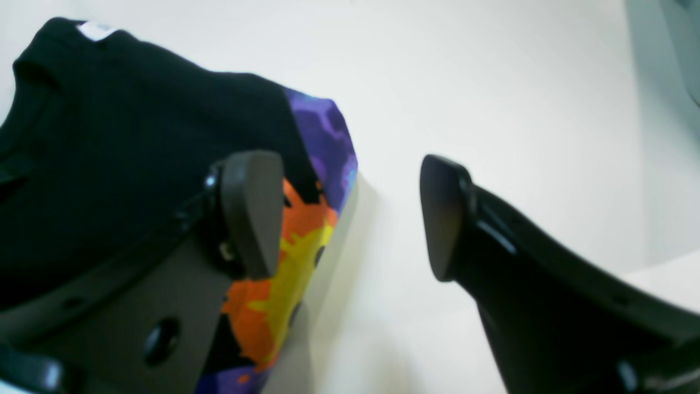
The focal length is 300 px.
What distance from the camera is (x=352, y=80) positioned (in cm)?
25.3

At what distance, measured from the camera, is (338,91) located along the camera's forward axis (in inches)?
9.77

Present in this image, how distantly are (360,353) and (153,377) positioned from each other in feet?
0.455

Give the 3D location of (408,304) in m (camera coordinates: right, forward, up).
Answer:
(0.037, 0.191, -0.068)

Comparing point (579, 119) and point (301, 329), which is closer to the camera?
point (301, 329)

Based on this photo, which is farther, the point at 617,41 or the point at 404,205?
the point at 617,41

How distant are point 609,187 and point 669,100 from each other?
13.3cm

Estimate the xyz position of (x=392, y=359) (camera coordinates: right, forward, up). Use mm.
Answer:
(25, 178, -97)

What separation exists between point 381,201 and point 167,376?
0.550 feet

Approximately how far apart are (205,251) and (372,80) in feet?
0.715

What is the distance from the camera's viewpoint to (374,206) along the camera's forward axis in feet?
0.701

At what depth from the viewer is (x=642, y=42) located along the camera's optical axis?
0.305 m

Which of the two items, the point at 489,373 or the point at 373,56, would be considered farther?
the point at 373,56

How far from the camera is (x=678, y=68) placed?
0.969ft

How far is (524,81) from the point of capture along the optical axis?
0.886 ft

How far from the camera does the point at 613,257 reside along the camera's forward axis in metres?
0.214

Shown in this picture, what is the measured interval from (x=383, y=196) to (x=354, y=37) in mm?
156

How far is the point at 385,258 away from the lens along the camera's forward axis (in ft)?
0.658

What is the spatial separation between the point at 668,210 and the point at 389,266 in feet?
0.756

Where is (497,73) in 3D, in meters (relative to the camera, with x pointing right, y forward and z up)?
(0.133, 0.271, 0.113)

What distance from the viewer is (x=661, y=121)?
0.875 feet
